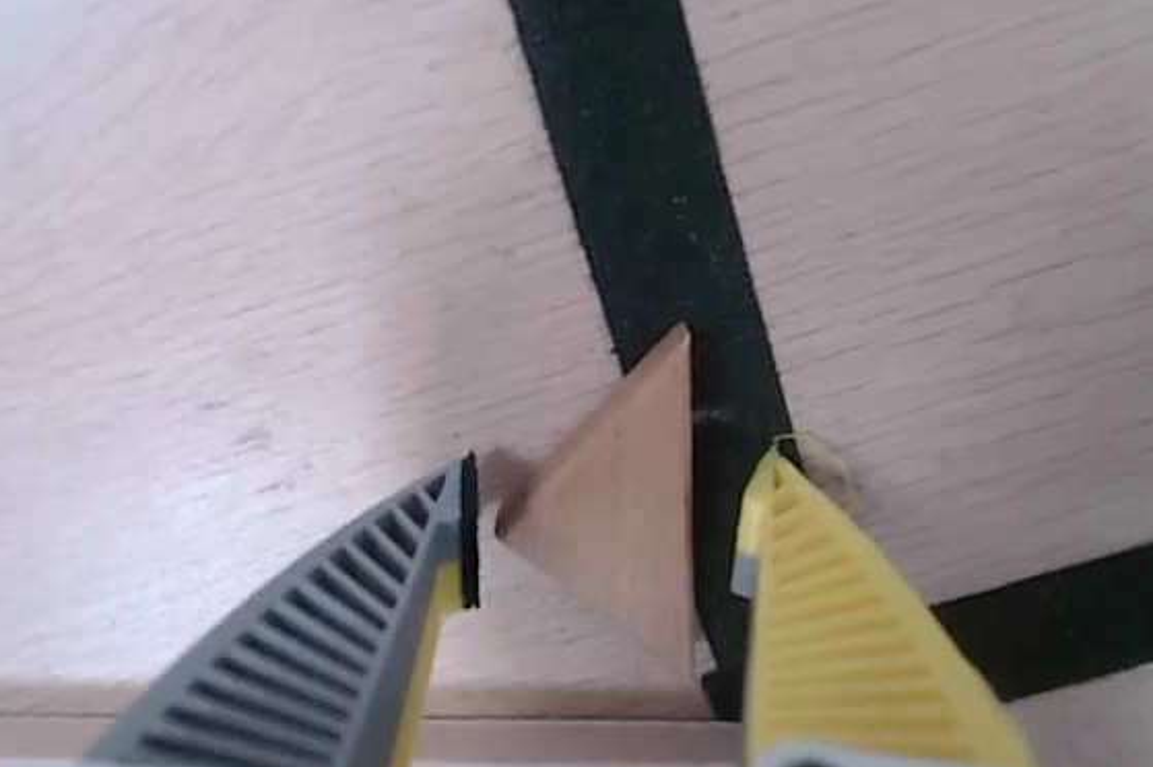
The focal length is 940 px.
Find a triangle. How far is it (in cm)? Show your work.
Pixel: (611, 524)
Edge pixels: (497, 510), (691, 505)
Apparent span = √((691 − 497)² + (510 − 505)²) = 194 px
Physical span ≈ 2.5 cm
Depth = focal length × physical span / apparent span = 940 × 2.5 / 194 = 12.1 cm
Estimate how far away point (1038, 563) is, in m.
0.125
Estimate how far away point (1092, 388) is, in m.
0.118
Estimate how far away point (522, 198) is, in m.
0.111
